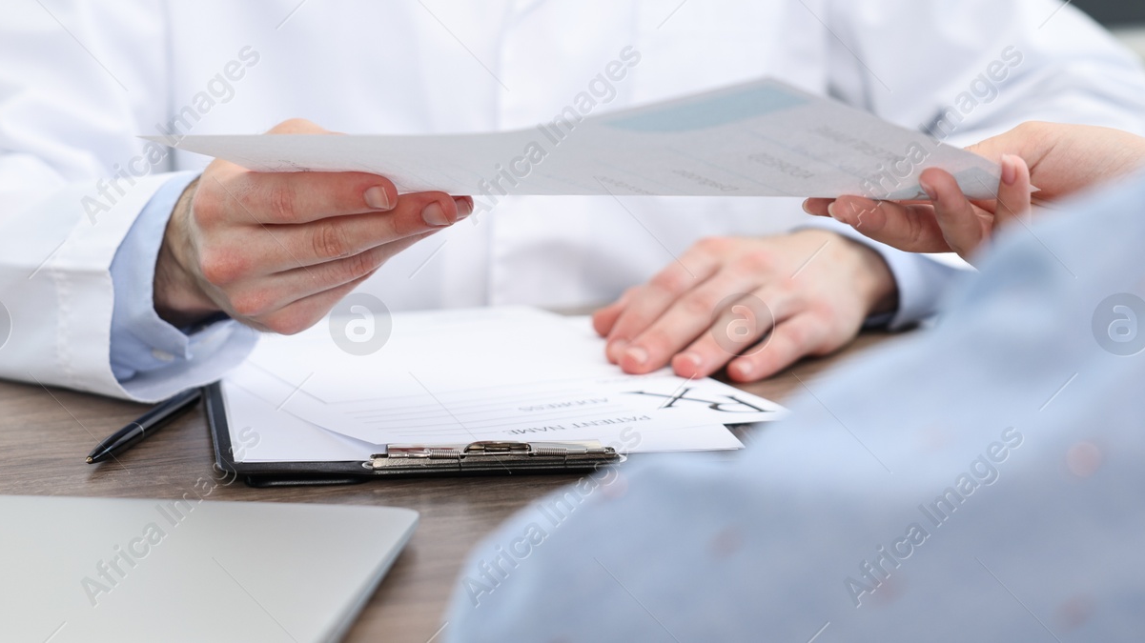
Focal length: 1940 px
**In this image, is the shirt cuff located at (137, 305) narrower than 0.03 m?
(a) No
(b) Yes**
a

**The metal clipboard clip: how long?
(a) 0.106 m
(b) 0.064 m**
a

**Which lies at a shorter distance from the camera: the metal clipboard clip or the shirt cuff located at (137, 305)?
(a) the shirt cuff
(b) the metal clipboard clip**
b

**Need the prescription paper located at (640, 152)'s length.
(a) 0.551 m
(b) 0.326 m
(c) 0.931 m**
b

